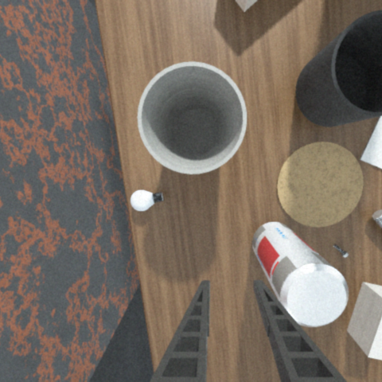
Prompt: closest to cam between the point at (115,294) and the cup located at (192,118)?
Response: The cup located at (192,118) is in front.

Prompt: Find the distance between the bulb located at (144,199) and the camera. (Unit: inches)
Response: The camera is 12.0 inches from the bulb located at (144,199).

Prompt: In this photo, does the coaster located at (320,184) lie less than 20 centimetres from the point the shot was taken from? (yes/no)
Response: no

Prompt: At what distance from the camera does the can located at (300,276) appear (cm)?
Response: About 19.1 centimetres from the camera.

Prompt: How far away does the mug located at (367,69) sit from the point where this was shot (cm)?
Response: About 28.1 centimetres.

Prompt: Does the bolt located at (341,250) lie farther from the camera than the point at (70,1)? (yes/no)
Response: no

